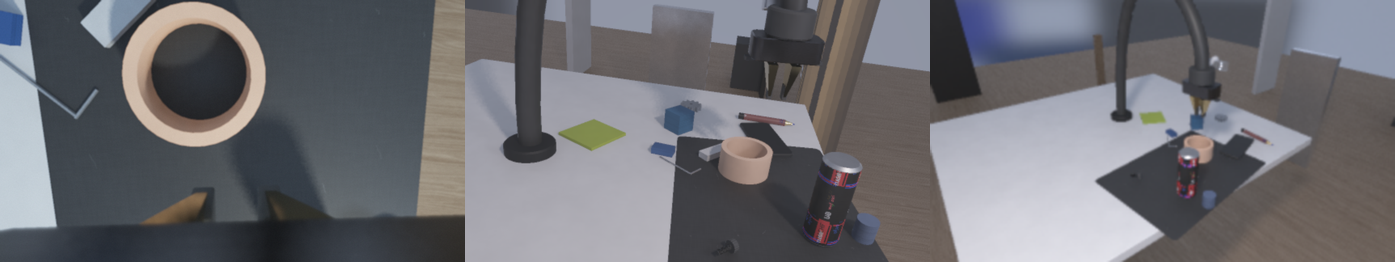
How far is the hex key near (x=49, y=94) away from the block near (x=114, y=18)?

0.082m

Is the block near (x=114, y=18) more distant from the camera than 0.1m? (Y/N)

Y

Where along the depth axis is the hex key near (x=49, y=94), counting from the camera?

0.286m

how far away is point (x=306, y=183) from the camera in this shot

0.310m

how far away is point (x=119, y=162) from the camera in this shot

0.302m

Where along the depth axis is point (x=142, y=208), counting from the camera?

0.311m

Give me the depth of point (x=68, y=54).

0.282m

